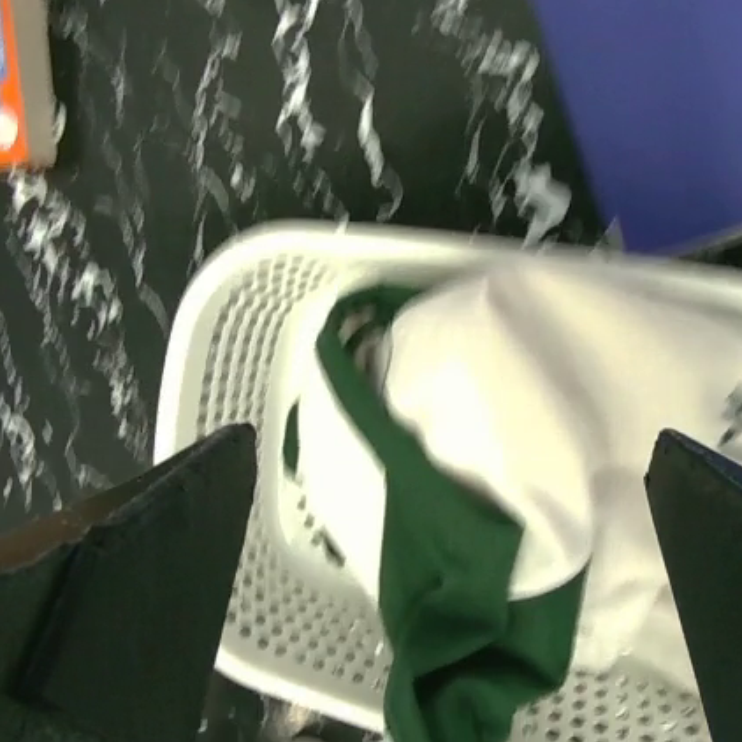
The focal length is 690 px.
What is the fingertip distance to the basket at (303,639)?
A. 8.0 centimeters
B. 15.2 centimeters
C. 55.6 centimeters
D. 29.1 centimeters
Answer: D
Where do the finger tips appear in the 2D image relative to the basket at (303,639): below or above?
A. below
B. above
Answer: B
